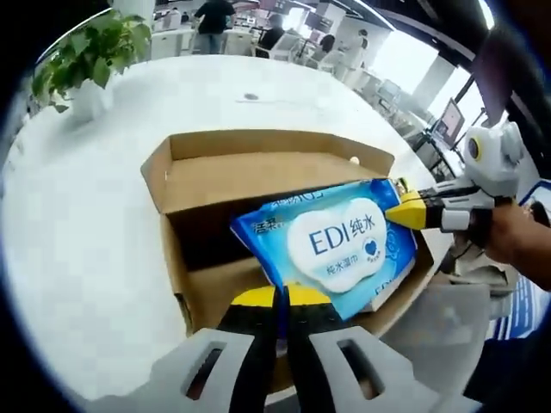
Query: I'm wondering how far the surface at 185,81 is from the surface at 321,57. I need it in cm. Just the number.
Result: 282.1
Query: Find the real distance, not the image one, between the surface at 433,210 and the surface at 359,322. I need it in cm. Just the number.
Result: 13.9
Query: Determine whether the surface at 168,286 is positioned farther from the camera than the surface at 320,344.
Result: yep
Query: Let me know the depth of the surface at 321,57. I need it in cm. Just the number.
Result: 216.6
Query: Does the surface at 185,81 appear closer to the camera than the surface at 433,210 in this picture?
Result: nope
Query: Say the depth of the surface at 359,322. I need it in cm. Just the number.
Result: 15.2
